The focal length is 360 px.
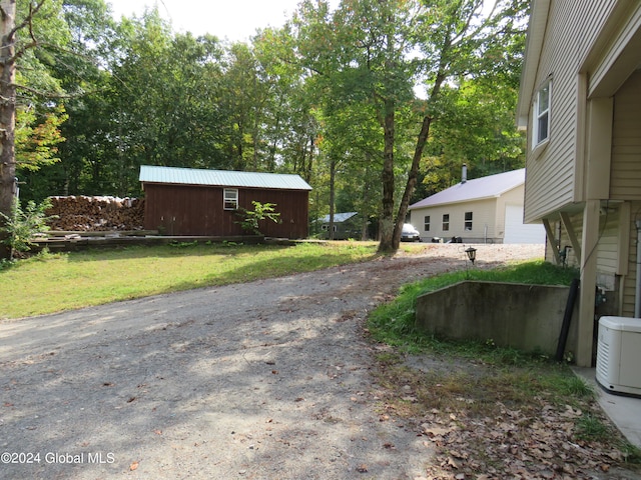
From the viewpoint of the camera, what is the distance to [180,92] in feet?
89.2

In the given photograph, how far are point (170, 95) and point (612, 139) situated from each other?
1125 inches

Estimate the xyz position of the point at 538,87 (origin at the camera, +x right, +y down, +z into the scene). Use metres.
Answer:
(4.42, -3.10, 7.38)

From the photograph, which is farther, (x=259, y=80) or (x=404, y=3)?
(x=259, y=80)

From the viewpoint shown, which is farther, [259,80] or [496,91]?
[259,80]

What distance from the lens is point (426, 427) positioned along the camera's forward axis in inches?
119

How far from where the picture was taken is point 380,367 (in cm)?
431

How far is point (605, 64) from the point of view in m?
3.93

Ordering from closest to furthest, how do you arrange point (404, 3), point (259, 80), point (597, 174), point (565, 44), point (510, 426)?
1. point (510, 426)
2. point (597, 174)
3. point (565, 44)
4. point (404, 3)
5. point (259, 80)

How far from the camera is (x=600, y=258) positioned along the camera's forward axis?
5.06m

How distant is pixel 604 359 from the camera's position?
149 inches

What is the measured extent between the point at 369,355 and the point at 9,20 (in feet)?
50.1

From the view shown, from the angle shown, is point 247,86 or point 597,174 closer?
point 597,174

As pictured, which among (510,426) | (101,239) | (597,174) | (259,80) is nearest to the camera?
(510,426)

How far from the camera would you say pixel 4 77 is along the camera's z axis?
1178 cm

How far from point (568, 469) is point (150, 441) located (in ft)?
9.88

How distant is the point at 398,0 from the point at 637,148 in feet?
30.8

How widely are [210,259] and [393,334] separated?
953cm

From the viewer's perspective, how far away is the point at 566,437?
2896 millimetres

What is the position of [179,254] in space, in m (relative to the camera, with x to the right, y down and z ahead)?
(-5.55, 0.57, 14.33)

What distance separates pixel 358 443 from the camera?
2781mm

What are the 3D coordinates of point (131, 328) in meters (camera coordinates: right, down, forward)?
(-3.13, 1.47, 6.02)

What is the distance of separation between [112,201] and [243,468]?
1759 cm
